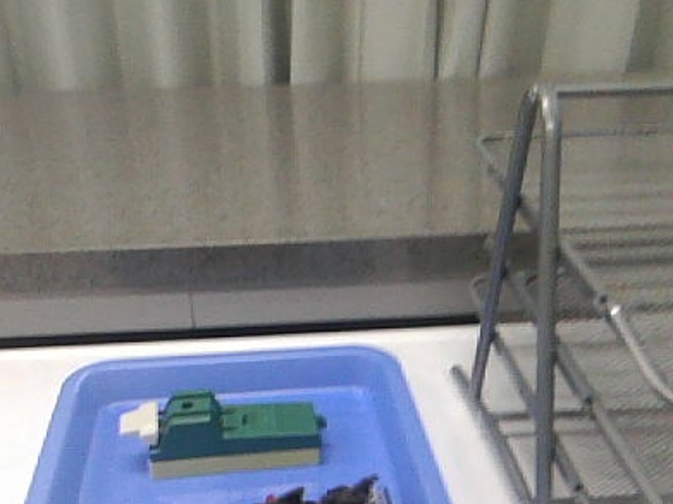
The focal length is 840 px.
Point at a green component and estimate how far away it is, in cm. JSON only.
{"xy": [198, 427], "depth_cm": 57.1}
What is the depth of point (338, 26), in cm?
122.1
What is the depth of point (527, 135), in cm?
48.4
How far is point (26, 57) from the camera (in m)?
1.23
